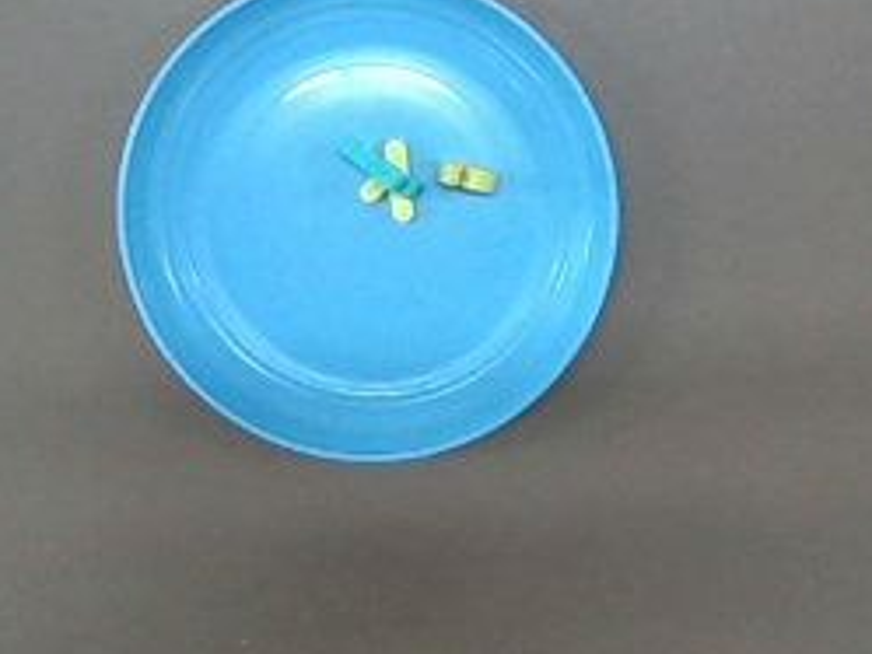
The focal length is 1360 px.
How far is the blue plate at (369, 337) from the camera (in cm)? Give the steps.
Real span ≈ 19.6 cm
Edge pixels: (144, 101), (589, 323)
Span in pixels = √((589 − 144)² + (323 − 101)²) = 497 px
Depth = focal length × real span ÷ span in pixels = 1360 × 19.6 ÷ 497 = 53.6 cm
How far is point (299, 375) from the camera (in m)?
0.56
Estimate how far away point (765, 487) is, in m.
0.58
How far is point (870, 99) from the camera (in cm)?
55.5
